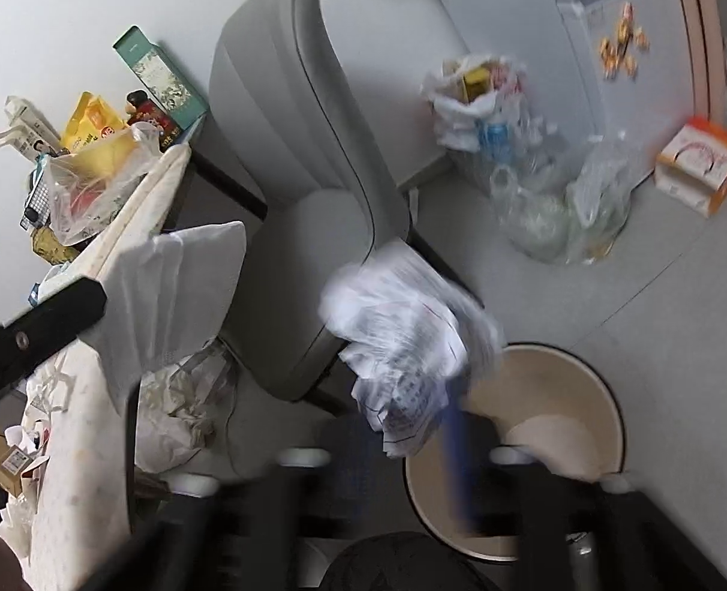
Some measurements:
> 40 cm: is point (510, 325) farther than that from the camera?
Yes.
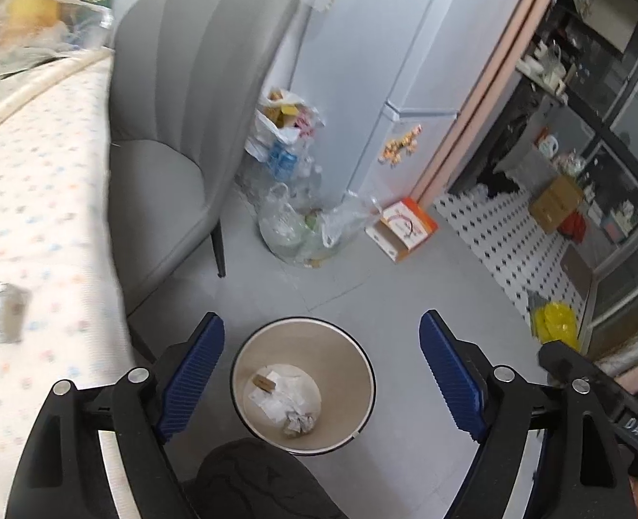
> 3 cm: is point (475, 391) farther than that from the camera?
Yes.
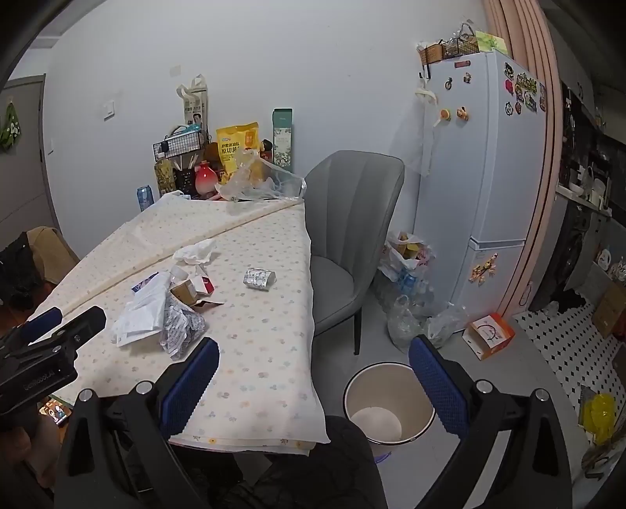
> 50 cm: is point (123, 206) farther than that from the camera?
Yes.
